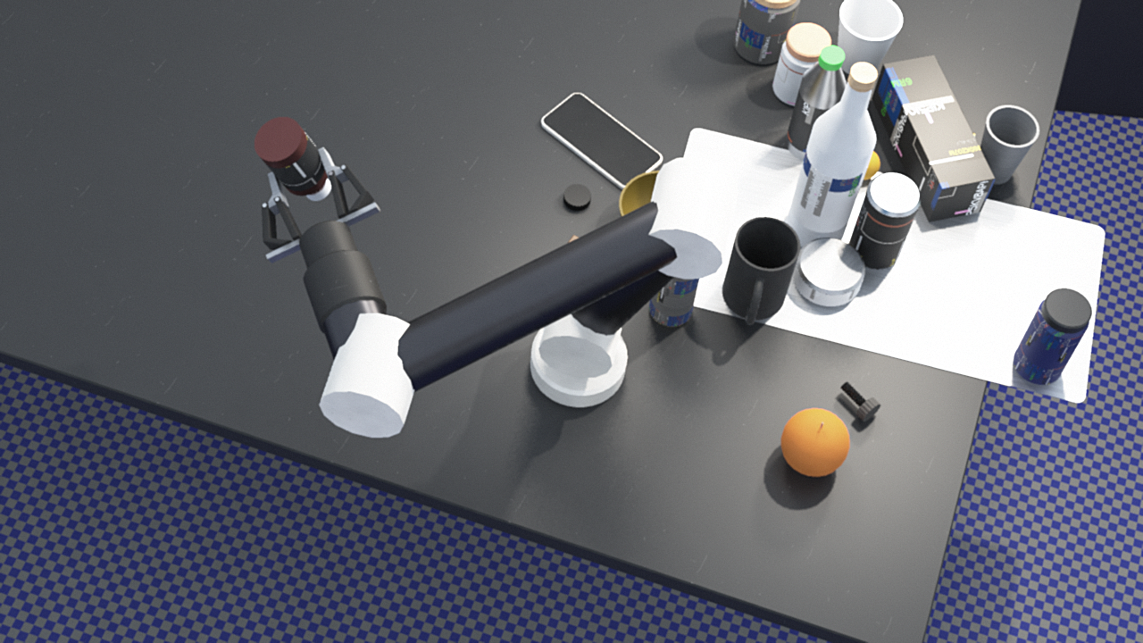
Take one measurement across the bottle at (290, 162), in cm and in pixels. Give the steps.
Actual size ≈ 5.2 cm
Endpoints: (275, 176), (313, 144)
Size in pixels = √((313 − 275)² + (176 − 144)²) = 50 px
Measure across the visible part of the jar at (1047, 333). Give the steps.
Actual size ≈ 5.9 cm
Endpoints: (1030, 324), (1075, 348)
Size in pixels = √((1075 − 1030)² + (348 − 324)²) = 51 px
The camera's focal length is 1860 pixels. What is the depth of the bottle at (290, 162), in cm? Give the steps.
Distance from the camera = focal length × actual size ÷ size in pixels = 1860 × 5.2 ÷ 50 = 193.4 cm
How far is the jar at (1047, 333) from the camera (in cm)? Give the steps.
Distance from the camera = focal length × actual size ÷ size in pixels = 1860 × 5.9 ÷ 51 = 215.2 cm
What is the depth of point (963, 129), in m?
2.370
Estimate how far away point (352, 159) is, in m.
2.365
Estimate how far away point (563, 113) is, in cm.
241.9
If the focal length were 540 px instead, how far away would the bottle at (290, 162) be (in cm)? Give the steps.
Distance from the camera = focal length × actual size ÷ size in pixels = 540 × 5.2 ÷ 50 = 56.2 cm
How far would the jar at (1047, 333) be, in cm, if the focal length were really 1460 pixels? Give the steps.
Distance from the camera = focal length × actual size ÷ size in pixels = 1460 × 5.9 ÷ 51 = 168.9 cm
